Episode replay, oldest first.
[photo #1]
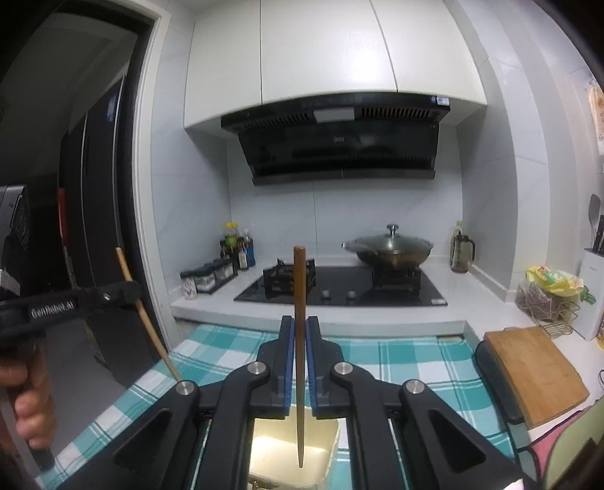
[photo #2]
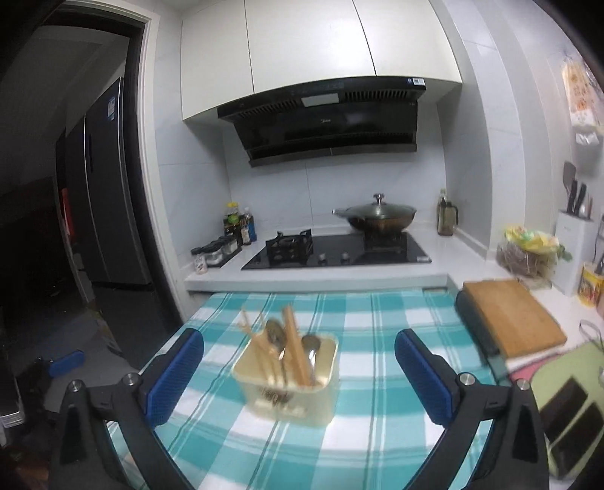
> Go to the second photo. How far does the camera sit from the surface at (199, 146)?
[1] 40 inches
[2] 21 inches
1
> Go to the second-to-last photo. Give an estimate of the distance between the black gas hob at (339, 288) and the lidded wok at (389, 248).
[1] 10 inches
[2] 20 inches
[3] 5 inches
1
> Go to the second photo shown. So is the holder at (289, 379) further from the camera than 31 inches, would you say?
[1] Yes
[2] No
2
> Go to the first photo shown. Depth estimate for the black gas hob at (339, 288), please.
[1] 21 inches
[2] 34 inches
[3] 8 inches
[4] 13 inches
2
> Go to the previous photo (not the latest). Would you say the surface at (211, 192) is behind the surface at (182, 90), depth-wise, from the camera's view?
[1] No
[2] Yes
2
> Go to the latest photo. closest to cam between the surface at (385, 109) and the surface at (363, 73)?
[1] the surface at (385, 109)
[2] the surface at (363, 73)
2
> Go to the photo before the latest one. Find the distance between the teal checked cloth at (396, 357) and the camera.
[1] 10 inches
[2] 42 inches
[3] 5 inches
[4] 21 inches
4
